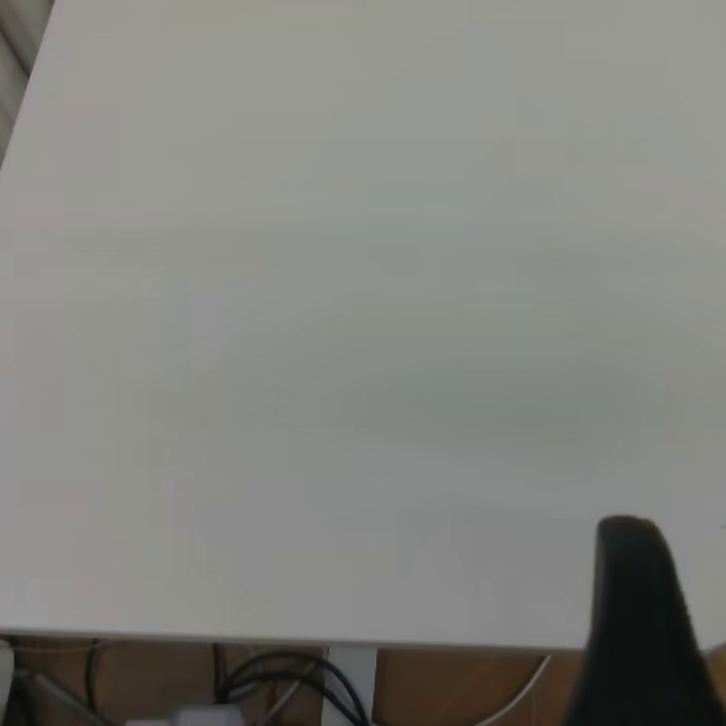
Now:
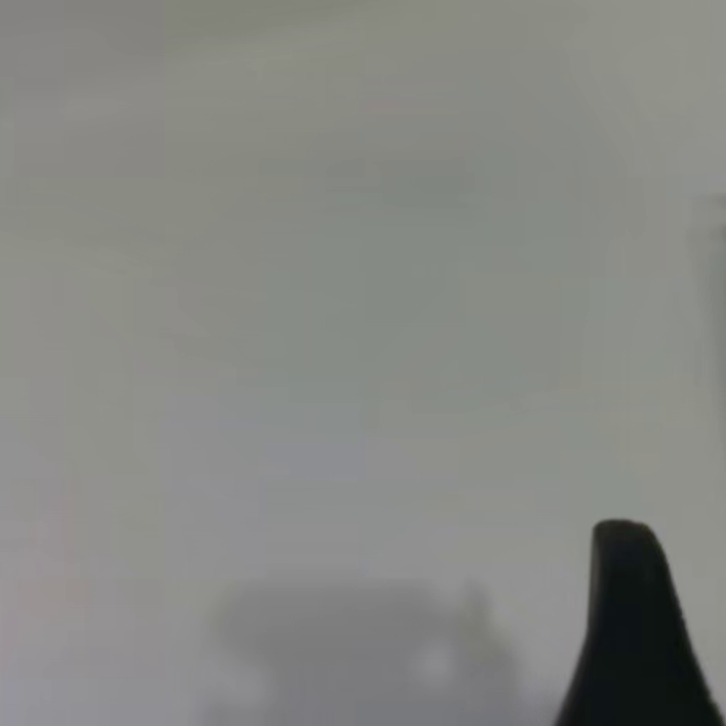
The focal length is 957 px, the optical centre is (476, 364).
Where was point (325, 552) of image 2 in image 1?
[444, 225]
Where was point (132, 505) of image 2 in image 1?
[287, 185]
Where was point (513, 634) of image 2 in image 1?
[606, 291]
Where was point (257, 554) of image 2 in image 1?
[388, 223]
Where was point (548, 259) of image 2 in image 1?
[642, 24]
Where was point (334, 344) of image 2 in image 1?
[457, 80]
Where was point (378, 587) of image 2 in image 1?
[489, 251]
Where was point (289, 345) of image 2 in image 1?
[419, 80]
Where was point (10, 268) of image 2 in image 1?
[200, 24]
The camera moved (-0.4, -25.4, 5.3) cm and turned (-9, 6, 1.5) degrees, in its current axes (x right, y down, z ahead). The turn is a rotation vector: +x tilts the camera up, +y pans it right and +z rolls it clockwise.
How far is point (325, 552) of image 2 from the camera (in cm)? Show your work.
Same point in image 1: (444, 225)
Lens distortion: small
With the camera's turn undone = (444, 225) rotated by (9, -6, -1.5) degrees = (334, 67)
Shift in y = 67 - 552 = -485 px
Pixels from centre = 67 - 364 = -297 px
Depth = (focal length * move down - pixels from centre * move ahead) / shift = (957 * (-25.4) - (-297) * 5.3) / (-485) = (-24307.8 - (-1574.1)) / (-485) = -22733.7 / (-485) = 46.9 cm
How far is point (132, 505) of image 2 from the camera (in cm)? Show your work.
Same point in image 1: (287, 185)
Lens distortion: small
With the camera's turn undone = (287, 185) rotated by (9, -6, -1.5) degrees = (162, 23)
Shift in y = 23 - 505 = -482 px
Pixels from centre = 23 - 364 = -341 px
Depth = (focal length * move down - pixels from centre * move ahead) / shift = (957 * (-25.4) - (-341) * 5.3) / (-482) = (-24307.8 - (-1807.3)) / (-482) = -22500.5 / (-482) = 46.7 cm
